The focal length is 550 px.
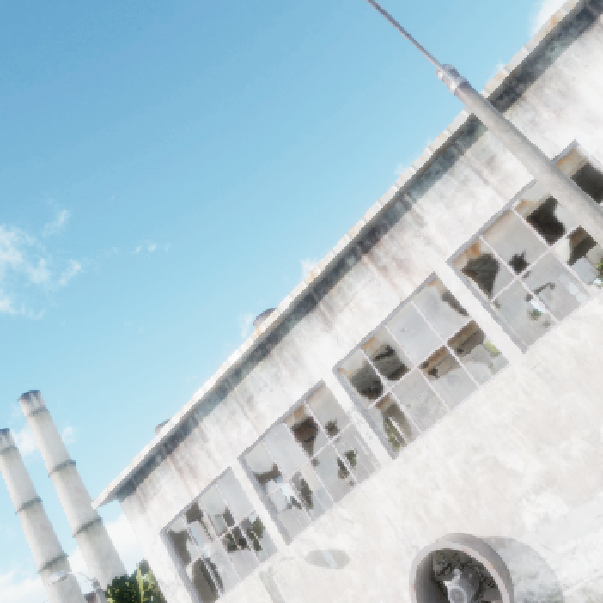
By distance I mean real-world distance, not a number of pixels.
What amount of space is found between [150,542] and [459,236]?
1344cm

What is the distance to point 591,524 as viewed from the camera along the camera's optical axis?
10761mm

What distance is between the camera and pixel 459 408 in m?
12.2

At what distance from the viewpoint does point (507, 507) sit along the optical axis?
461 inches

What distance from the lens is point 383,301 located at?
13162mm

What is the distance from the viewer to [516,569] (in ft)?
38.4

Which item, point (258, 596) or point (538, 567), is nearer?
point (538, 567)

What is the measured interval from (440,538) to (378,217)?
7424 millimetres

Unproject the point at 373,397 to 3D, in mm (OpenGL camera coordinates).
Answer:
(4429, -5464, -32374)

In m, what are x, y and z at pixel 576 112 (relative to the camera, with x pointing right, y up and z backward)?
(5.66, 3.87, -10.36)

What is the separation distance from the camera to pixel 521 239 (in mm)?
24909

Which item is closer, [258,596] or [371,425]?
[371,425]

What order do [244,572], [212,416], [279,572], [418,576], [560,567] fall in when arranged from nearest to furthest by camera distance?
[560,567] < [418,576] < [279,572] < [212,416] < [244,572]

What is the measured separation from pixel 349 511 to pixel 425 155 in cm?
880

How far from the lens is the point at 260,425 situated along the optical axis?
51.0 feet

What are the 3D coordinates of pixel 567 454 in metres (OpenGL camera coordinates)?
(5.46, -3.07, -10.93)

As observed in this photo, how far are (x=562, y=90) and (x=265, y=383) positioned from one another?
10.3 metres

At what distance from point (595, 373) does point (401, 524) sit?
18.9ft

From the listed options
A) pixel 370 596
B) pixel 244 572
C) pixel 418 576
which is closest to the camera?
pixel 418 576

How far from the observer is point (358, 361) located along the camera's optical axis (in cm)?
1699

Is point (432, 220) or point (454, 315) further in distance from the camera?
point (454, 315)

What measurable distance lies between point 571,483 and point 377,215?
7.03 metres

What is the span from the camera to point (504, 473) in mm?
11715
